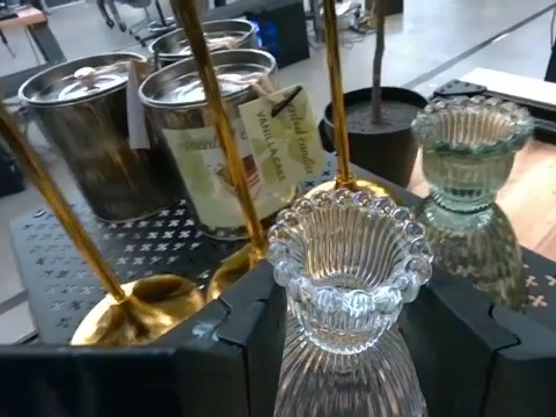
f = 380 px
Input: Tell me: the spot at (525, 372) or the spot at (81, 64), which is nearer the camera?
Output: The nearer one is the spot at (525, 372).
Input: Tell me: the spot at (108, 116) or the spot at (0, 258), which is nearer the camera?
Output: The nearer one is the spot at (108, 116).
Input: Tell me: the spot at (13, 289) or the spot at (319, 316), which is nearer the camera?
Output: The nearer one is the spot at (319, 316).
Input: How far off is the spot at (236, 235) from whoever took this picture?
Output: Looks like 9.7 in.
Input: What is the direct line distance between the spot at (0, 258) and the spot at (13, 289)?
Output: Approximately 11.7 in.
